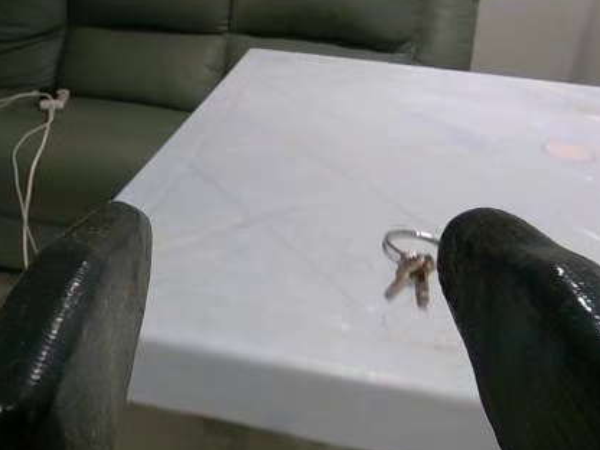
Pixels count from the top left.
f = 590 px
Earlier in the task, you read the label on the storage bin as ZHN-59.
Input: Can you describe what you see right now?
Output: A small bunch of keys on a ring lies on a white table between two dark gripper fingers, with a dark green sofa and a white cable behind.
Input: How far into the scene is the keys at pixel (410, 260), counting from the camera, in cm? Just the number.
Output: 34.9
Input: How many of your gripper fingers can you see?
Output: Two
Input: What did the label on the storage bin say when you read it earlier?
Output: The storage bin's label said ZHN-59.
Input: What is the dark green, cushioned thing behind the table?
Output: A sofa
